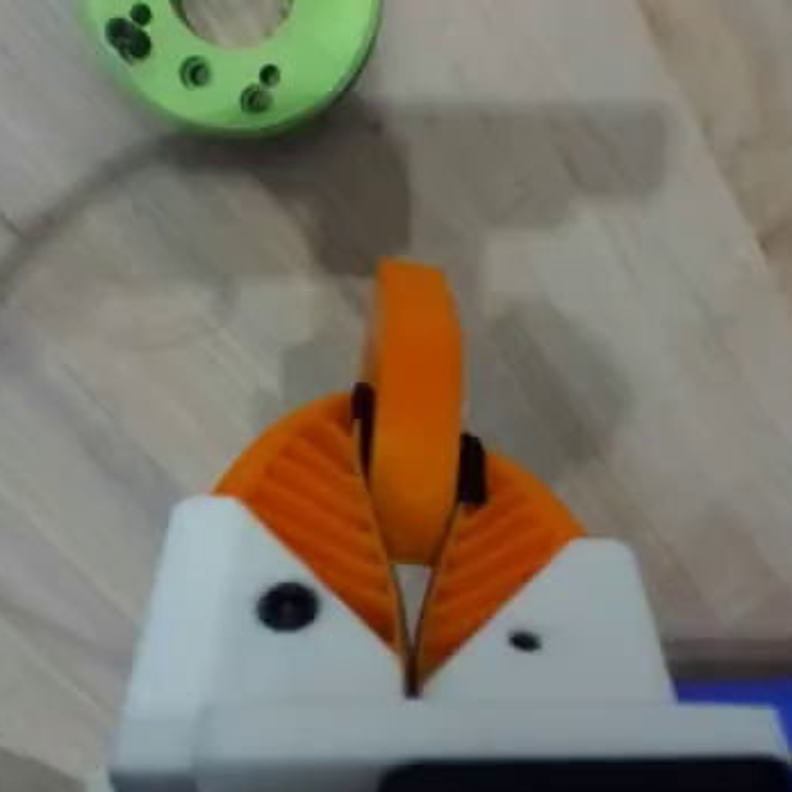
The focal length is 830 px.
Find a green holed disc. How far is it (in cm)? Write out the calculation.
Location: (237, 92)
Edges: (112, 68), (360, 68)
Apparent size = 360 - 112 = 248 px
True size ~ 7.4 cm
Depth = focal length * true size / apparent size = 830 * 7.4 / 248 = 24.8 cm
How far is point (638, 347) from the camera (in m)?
0.321
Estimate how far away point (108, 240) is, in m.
0.282
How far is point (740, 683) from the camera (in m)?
0.360
